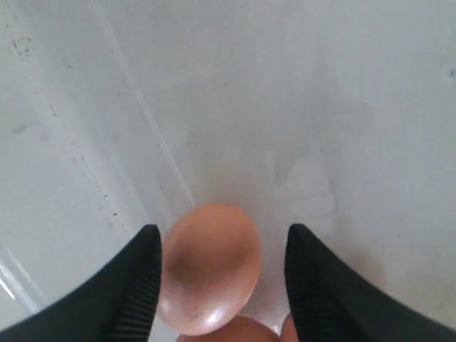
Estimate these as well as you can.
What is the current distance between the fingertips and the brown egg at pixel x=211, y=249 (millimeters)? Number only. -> 7
